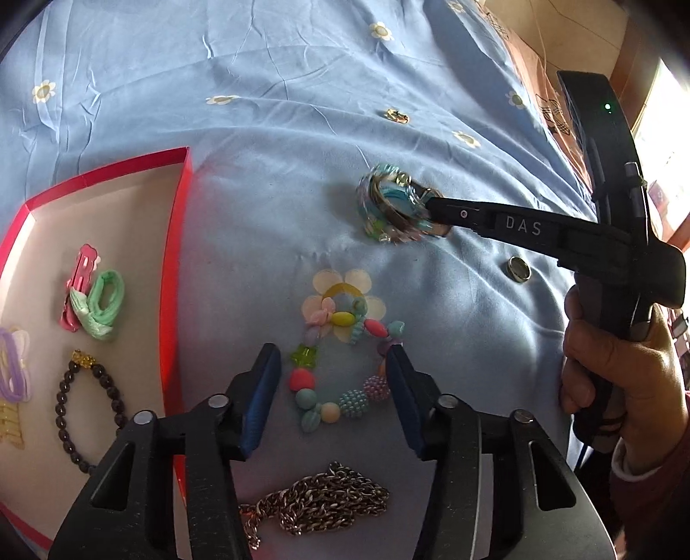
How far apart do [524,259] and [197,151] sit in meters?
0.302

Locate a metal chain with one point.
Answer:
(319, 504)

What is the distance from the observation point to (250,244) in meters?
0.158

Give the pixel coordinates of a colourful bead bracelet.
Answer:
(341,357)

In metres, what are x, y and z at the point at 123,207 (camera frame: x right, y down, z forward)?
(-0.168, -0.061, 0.159)

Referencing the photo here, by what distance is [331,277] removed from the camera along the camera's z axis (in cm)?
15.4

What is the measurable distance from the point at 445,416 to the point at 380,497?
0.186ft

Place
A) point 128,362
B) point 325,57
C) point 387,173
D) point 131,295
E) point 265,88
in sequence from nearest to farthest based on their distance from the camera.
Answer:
point 128,362, point 131,295, point 387,173, point 265,88, point 325,57

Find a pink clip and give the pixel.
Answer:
(77,284)

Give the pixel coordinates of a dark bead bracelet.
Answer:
(86, 409)

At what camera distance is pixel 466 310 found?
0.151 meters

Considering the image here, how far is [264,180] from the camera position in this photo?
0.624 feet

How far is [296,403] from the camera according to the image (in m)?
0.111

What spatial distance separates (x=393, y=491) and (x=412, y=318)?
0.306 ft

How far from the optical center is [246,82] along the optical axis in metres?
0.277

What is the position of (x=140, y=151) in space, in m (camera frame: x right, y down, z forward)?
(-0.187, -0.129, 0.186)

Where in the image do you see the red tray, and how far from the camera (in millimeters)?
(174, 266), 133 millimeters

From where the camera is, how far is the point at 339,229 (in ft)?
0.574

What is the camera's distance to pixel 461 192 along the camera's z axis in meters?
0.214

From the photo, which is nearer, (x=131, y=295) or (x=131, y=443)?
(x=131, y=443)

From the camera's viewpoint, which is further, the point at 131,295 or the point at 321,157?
the point at 321,157

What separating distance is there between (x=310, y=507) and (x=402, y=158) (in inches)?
10.27
